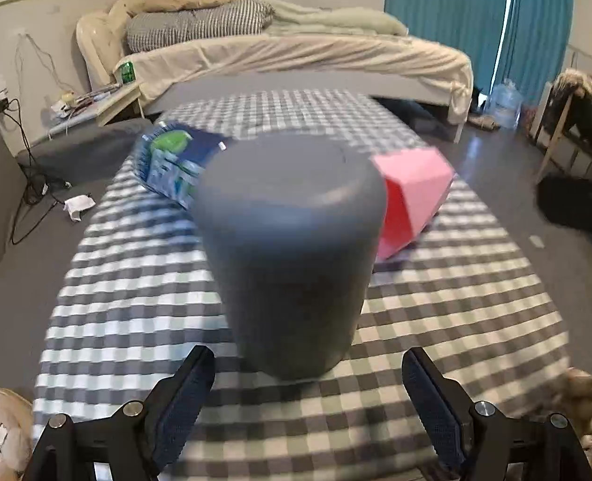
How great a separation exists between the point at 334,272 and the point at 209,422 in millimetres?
103

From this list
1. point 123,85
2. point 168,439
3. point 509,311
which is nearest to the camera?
point 168,439

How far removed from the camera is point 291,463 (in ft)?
0.343

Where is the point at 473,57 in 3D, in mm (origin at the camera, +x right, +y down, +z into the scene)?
(1993, -2222, 2385)

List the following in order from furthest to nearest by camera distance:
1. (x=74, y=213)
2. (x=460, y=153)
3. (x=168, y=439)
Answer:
(x=460, y=153) > (x=74, y=213) > (x=168, y=439)

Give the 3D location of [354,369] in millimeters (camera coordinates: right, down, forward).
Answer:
(31, 68, 141)

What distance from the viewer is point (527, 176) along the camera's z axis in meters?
1.390

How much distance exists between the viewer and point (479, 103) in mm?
2596

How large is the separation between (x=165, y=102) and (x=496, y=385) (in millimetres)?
1640

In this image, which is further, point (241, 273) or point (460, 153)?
point (460, 153)

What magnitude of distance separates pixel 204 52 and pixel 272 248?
1.532 metres

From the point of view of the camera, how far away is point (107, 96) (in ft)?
3.101

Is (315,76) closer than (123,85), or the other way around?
(123,85)

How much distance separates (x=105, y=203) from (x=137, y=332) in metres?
0.177

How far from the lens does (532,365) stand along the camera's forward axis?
0.129 m

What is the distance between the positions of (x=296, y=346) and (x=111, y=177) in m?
0.866

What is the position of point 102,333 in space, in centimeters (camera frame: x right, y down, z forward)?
(-13.0, 5.7, 15.4)

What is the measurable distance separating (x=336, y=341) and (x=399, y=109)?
200.3cm

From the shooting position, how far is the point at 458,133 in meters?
1.534

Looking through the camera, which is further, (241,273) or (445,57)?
(445,57)

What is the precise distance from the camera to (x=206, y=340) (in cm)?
15.4

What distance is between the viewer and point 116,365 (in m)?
0.139

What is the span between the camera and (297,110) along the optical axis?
42.8 centimetres
